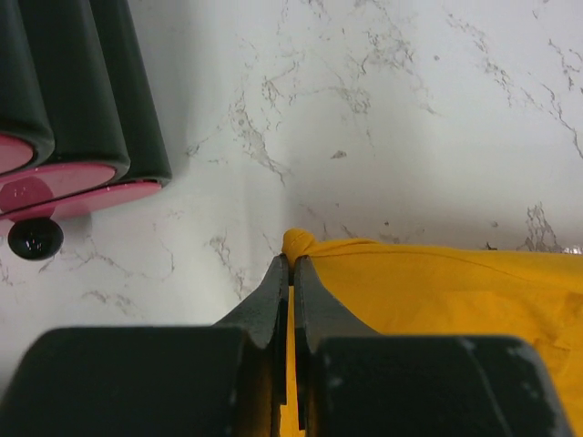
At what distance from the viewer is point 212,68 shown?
0.273m

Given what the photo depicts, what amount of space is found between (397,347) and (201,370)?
0.018m

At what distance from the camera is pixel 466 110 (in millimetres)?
265

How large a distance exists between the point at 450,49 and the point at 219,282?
247 mm

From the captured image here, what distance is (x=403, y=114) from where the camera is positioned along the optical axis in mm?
267

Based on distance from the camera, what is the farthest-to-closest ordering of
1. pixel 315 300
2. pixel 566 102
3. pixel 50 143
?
pixel 566 102 > pixel 50 143 > pixel 315 300

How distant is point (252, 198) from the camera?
0.884 feet

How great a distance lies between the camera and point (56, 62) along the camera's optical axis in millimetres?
161

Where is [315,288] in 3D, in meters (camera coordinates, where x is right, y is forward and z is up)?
(0.006, 0.104, -0.020)

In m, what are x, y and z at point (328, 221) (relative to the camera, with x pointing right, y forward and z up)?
(0.024, 0.267, -0.001)

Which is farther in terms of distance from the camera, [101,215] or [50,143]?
[101,215]

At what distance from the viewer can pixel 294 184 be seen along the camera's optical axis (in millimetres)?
269

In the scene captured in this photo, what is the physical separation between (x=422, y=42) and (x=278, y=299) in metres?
0.252

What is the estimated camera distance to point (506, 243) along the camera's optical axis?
262 millimetres

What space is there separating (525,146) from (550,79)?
53mm

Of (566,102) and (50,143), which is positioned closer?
(50,143)

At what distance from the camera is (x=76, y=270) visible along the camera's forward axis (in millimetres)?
274

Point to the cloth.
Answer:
(438, 282)
